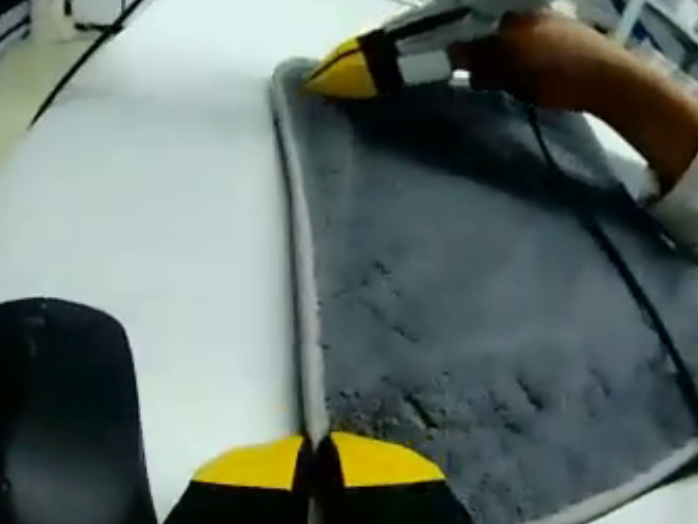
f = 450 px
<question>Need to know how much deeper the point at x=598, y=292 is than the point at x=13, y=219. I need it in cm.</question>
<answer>Roughly 7.7 centimeters.</answer>
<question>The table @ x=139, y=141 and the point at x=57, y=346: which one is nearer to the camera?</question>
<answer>The point at x=57, y=346.</answer>
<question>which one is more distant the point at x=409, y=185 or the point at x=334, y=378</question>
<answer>The point at x=409, y=185.</answer>
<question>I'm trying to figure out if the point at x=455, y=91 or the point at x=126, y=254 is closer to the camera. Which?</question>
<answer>The point at x=126, y=254.</answer>
